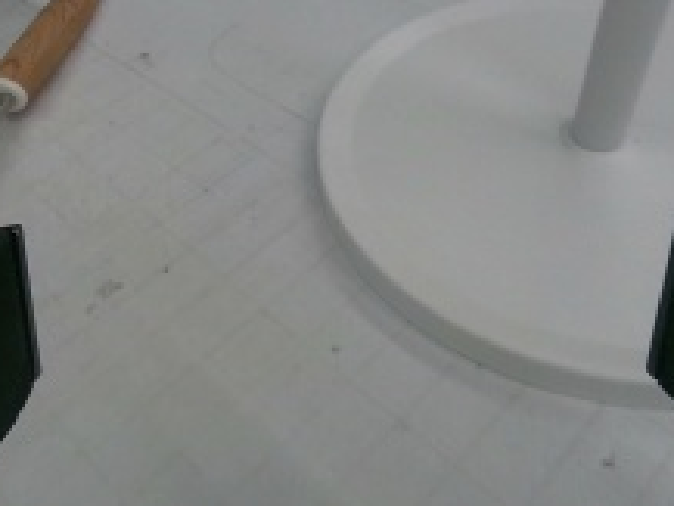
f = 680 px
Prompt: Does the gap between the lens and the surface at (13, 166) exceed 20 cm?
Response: yes

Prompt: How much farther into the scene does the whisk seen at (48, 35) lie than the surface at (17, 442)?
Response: The whisk seen at (48, 35) is 11.5 cm farther back.

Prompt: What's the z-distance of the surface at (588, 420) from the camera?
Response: It's about 19.5 cm away.

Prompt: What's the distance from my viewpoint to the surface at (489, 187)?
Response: Depth: 23.7 cm.

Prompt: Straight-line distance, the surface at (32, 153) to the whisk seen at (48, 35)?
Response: It's about 6.9 cm.

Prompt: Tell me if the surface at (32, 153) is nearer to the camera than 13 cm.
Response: no

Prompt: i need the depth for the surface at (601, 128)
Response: Roughly 24.2 cm from the viewpoint.

